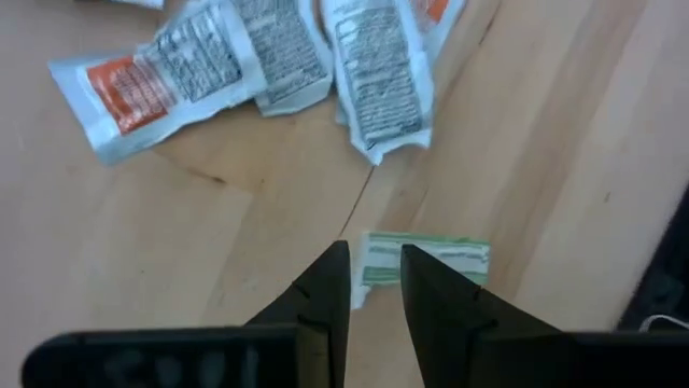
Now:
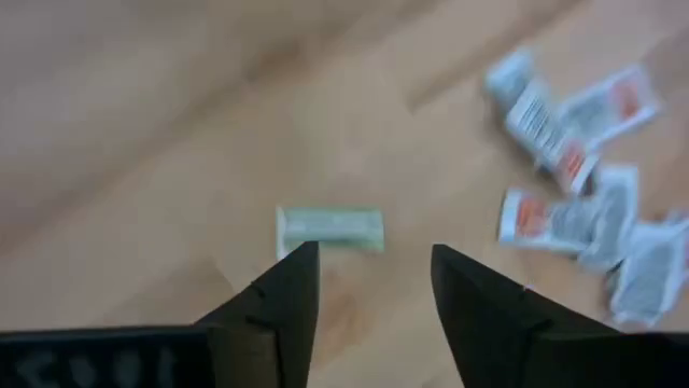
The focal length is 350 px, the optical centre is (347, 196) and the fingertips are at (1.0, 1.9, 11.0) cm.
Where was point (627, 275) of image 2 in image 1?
[349, 88]
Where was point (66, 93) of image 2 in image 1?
out of view
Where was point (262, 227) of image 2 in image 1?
out of view
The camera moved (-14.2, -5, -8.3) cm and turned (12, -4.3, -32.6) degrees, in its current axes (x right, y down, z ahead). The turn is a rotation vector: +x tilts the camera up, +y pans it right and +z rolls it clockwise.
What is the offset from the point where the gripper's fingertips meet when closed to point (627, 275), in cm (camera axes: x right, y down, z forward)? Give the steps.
Same point in image 1: (349, 88)
Lens distortion: small
With the camera's turn undone = (349, 88) rotated by (-12, 4.3, 32.6) degrees = (410, 185)
Disparity in x = 410 - 627 = -217 px
Pixels from centre = 410 - 347 = 63 px
Depth = (focal length * move right - pixels from centre * move ahead) / disparity = (350 * (-14.2) - 63 * (-8.3)) / (-217) = (-4970 - (-522.9)) / (-217) = -4447.1 / (-217) = 20.5 cm
Right of the camera ~ 16.6 cm
Down from the camera ~ 4.7 cm
From the fingertips = (right, down, depth) - fingertips = (16.6, 4.7, 20.5) - (1.0, 1.9, 11.0) = (15.6, 2.8, 9.5) cm
Would the fingertips close on that exact spot? no
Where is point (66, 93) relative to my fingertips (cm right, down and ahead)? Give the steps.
Same point in image 1: out of view, so can't triangulate
Depth by eye ~ 16.8 cm
Right of the camera ~ -13.7 cm
Down from the camera ~ -5.0 cm
From the fingertips = (right, down, depth) - fingertips = (-13.7, -5.0, 16.8) - (1.0, 1.9, 11.0) = (-14.7, -6.9, 5.8) cm
Would the fingertips close on that exact spot? no
